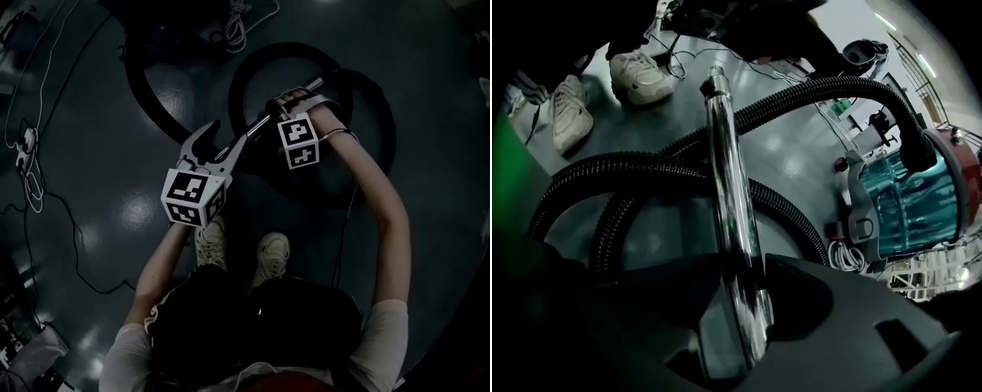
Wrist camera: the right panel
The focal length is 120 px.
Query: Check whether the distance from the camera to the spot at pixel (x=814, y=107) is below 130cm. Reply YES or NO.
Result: YES.
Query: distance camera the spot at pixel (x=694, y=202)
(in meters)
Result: ~0.163m.
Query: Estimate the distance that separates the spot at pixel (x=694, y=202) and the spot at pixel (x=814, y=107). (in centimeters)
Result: ~83.3cm.
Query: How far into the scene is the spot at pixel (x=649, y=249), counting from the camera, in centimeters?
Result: ~12.6cm.
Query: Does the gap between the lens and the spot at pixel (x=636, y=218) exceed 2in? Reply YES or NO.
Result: YES.
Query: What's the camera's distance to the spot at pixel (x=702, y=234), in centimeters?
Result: ~15.6cm.
